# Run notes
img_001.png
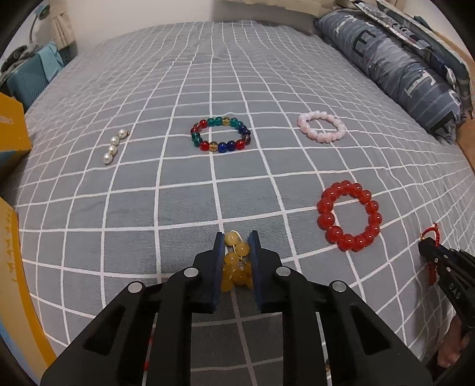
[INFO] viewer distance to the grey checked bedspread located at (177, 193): 5.8 in.
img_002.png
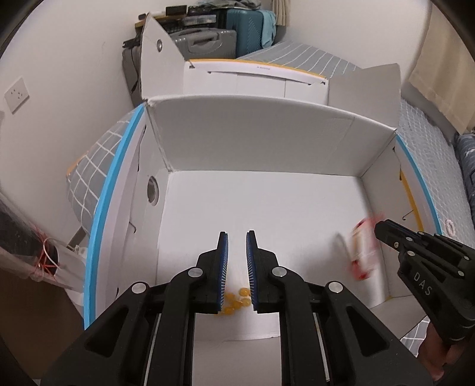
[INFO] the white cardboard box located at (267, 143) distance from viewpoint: 8.5 in.
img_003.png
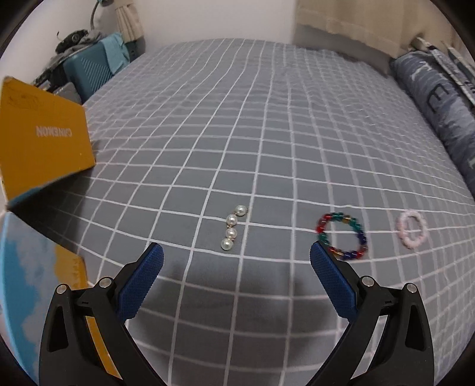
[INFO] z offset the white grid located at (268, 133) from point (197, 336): 6.7 in.
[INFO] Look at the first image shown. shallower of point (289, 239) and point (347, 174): Point (289, 239).
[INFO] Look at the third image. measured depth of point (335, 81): 19.4 in.
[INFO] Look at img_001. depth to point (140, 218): 5.2 in.
